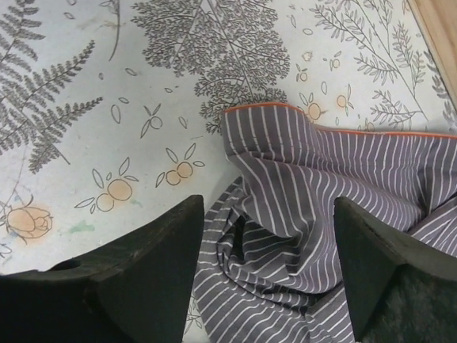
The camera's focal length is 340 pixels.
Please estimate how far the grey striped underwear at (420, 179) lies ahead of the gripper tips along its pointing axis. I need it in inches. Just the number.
3.3
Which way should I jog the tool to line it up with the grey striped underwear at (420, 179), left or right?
right
